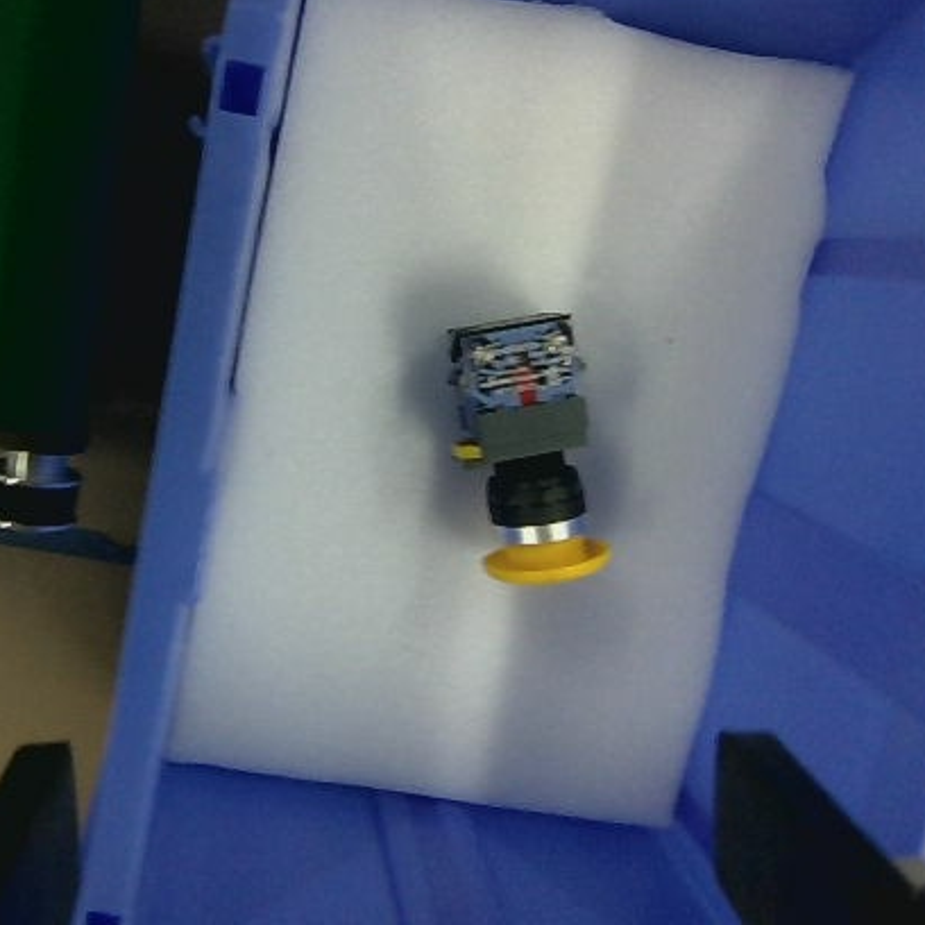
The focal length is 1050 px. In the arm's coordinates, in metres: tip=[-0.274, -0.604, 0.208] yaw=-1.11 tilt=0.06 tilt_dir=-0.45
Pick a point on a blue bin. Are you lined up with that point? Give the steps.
Blue bin: at (878, 608)
Spot straight below the gripper: (325, 528)
Error right in the image ≈ 0.143 m
Error up in the image ≈ -0.012 m
Image right, in the arm's axes = (cos(yaw), sin(yaw)) = (cos(-1.11), sin(-1.11)) = (0.445, -0.896)
Image up, in the arm's axes = (-sin(yaw), cos(yaw)) = (0.896, 0.445)
Move = error right × image right + error up × image up = 0.143 × (0.445, -0.896) + (-0.012) × (0.896, 0.445) = (0.053, -0.133) m
New position = tip + move = (-0.274, -0.604) + (0.053, -0.133) = (-0.221, -0.737) m
Distance to move = √(0.053² + (-0.133)²) = 0.143 m
Lined up (within 0.02 m)? 0.143 ≥ 0.02, so no
